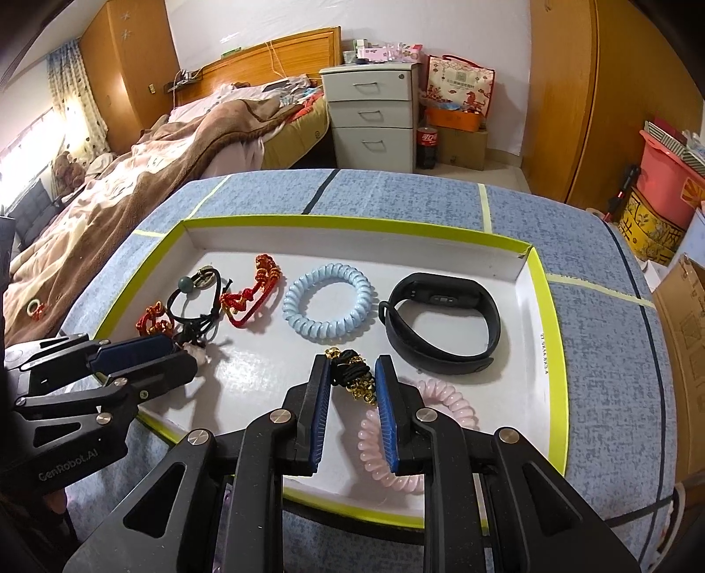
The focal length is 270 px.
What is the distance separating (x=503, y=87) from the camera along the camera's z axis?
3.166 ft

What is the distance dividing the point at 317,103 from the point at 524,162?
3.772 feet

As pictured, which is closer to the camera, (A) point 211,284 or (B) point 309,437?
(B) point 309,437

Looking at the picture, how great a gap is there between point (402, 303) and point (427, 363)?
0.148 feet

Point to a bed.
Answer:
(132,176)

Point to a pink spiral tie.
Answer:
(372, 445)

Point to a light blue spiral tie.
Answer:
[328, 306]

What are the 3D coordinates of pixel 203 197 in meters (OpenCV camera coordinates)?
(-0.186, -0.126, 0.292)

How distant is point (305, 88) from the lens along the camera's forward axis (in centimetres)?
111.2

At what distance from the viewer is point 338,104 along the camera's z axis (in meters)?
0.99

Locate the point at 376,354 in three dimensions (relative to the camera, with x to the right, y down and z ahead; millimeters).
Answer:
(14, 30, 140)

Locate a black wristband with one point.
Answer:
(441, 326)

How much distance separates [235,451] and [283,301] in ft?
0.37

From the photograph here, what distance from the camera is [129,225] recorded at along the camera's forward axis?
436 mm

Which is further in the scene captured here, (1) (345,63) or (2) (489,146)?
(2) (489,146)

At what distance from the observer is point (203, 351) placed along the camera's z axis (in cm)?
14.8

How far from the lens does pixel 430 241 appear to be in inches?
6.27

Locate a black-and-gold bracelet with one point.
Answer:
[353,375]

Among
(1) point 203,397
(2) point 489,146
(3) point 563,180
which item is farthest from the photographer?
(2) point 489,146

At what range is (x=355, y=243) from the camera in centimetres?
17.5

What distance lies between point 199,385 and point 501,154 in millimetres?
1759

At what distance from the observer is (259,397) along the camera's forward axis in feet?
0.43
